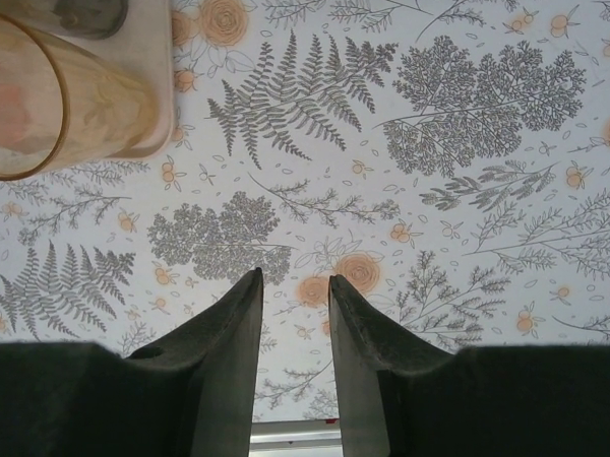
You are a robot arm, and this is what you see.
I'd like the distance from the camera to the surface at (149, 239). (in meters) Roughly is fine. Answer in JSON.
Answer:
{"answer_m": 0.36}
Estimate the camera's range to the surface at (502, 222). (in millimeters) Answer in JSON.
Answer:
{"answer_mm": 337}
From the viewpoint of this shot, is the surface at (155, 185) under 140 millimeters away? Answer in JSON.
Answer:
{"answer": false}
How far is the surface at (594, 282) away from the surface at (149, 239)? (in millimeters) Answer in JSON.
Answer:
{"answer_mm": 393}
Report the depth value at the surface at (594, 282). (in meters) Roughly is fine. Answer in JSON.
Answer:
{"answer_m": 0.34}
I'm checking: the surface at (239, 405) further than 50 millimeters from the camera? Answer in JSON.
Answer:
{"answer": true}
